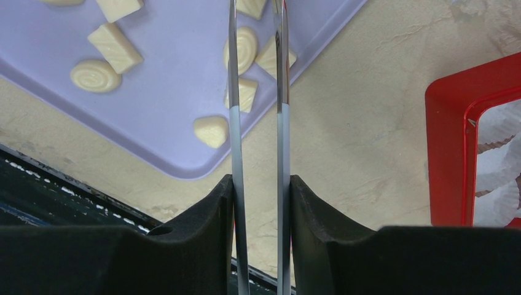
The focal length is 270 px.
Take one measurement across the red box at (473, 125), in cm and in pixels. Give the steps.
Real span: about 13.1 cm
Edge pixels: (473, 67), (473, 215)
Span in pixels = 215 - 67 = 148 px
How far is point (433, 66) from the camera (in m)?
0.235
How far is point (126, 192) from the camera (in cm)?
29.3
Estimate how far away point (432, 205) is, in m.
0.311
